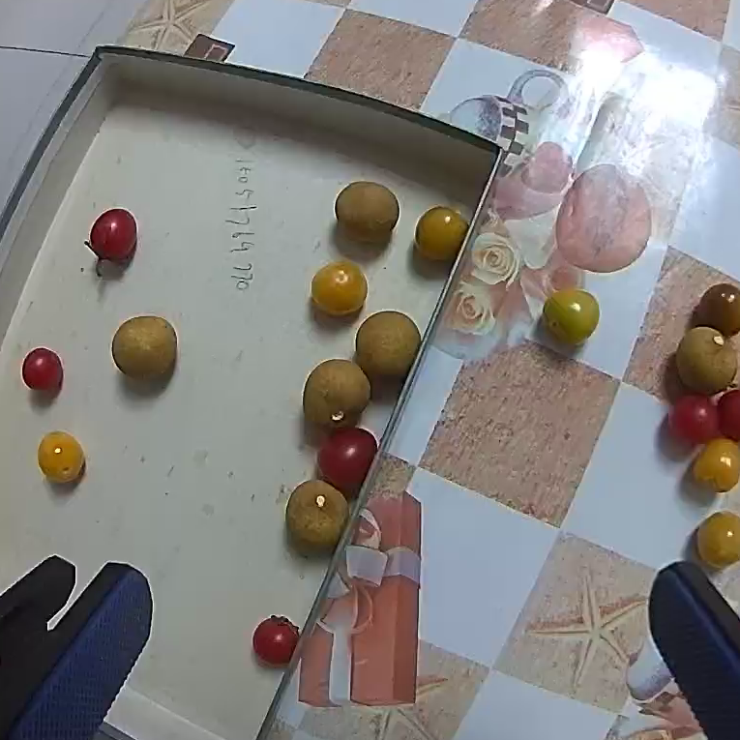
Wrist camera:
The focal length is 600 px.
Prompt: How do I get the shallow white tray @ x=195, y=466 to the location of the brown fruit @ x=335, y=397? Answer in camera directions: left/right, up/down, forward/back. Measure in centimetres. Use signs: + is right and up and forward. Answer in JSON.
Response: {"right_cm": 6.3, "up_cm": 3.0, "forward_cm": -2.5}

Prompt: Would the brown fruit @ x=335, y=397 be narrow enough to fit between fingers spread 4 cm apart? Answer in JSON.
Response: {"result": true}

